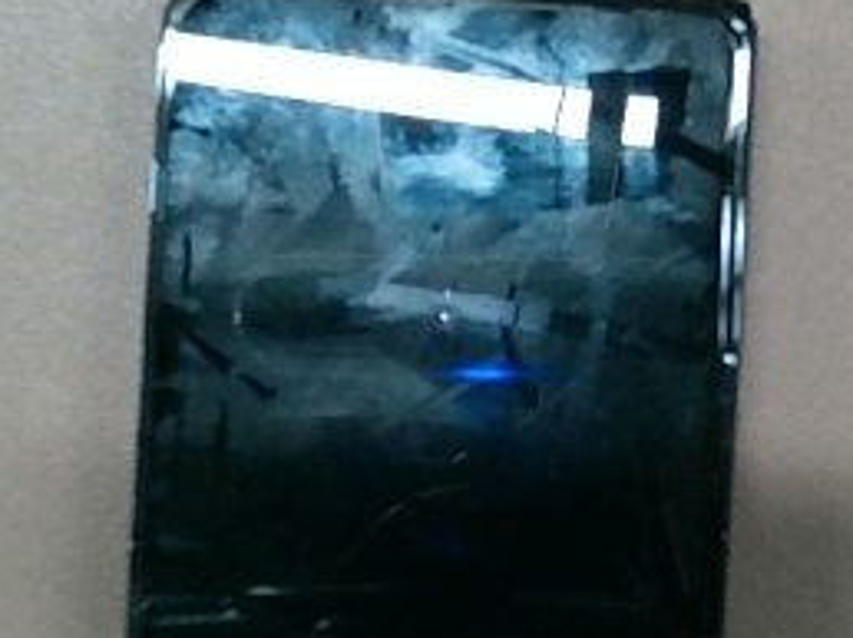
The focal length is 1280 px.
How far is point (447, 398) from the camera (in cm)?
15.2
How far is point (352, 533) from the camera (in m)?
0.15
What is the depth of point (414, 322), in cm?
15.2
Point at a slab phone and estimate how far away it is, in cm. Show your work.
Pixel: (441, 550)
Opposite edges: (132, 519), (730, 552)
Apparent size = √((730 − 132)² + (552 − 519)²) = 599 px
True size ≈ 7.1 cm
Depth = focal length × true size ÷ apparent size = 1280 × 7.1 ÷ 599 = 15.2 cm
